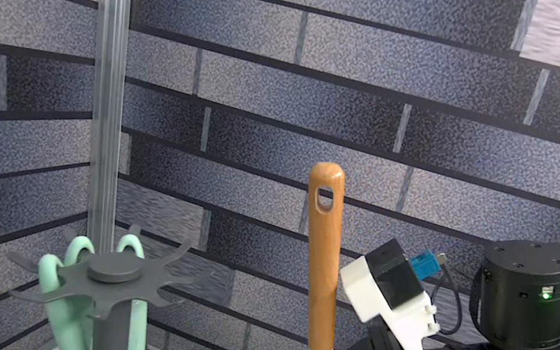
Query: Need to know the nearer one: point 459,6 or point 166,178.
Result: point 459,6
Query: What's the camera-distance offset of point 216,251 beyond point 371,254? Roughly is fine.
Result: 49 cm
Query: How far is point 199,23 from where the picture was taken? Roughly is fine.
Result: 69 cm
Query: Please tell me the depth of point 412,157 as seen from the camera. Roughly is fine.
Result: 60 cm
